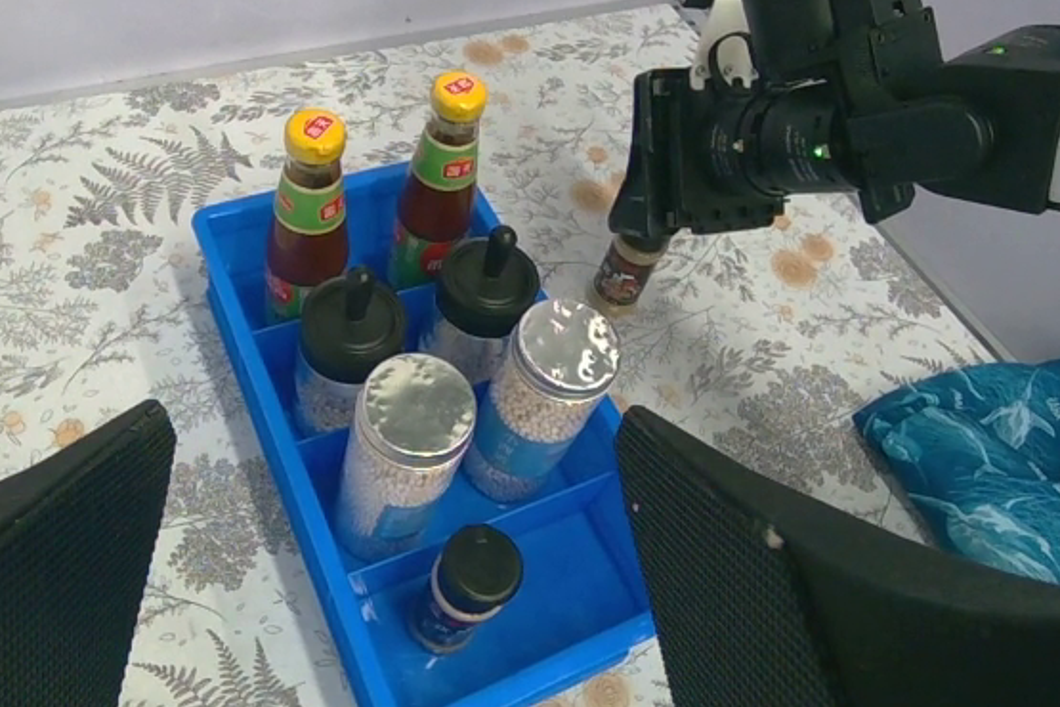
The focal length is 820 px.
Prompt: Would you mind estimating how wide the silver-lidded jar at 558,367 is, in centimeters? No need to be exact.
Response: Something like 5 cm.

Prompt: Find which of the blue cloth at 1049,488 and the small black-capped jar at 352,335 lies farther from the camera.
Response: The blue cloth is farther.

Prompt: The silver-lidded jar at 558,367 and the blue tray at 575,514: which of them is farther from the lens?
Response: The blue tray, by depth.

